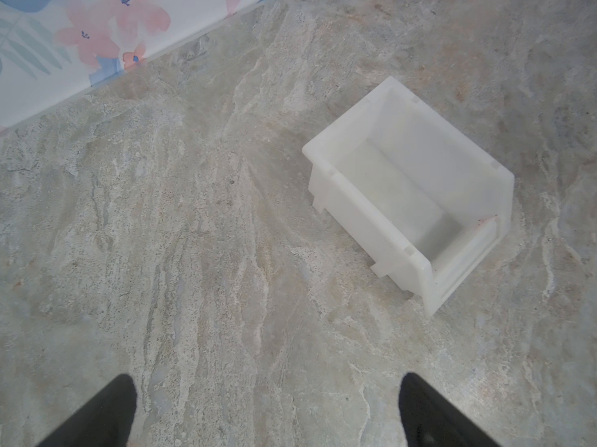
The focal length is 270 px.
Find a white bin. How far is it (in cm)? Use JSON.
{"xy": [405, 182], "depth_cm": 30.7}
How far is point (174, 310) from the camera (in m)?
0.28
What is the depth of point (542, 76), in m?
0.34
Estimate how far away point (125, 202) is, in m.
0.32
